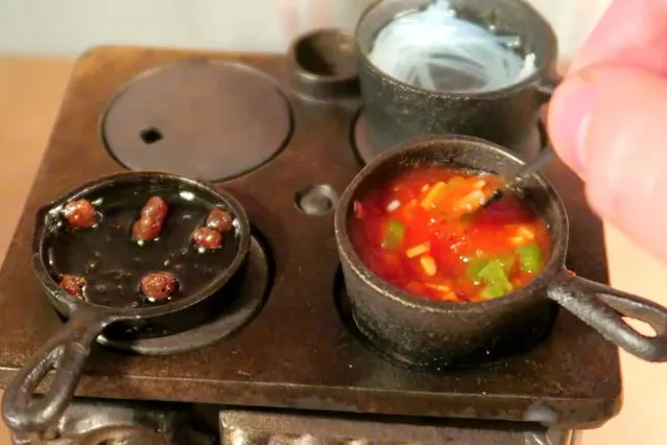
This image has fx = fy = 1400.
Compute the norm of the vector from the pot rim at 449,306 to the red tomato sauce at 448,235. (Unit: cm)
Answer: 1.9
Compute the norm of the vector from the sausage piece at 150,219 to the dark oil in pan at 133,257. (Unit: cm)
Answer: 0.7
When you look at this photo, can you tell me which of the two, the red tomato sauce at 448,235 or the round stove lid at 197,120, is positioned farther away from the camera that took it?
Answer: round stove lid
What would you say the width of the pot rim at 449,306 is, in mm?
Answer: 36
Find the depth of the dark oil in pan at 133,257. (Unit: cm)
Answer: 23.2
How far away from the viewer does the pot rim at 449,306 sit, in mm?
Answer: 209
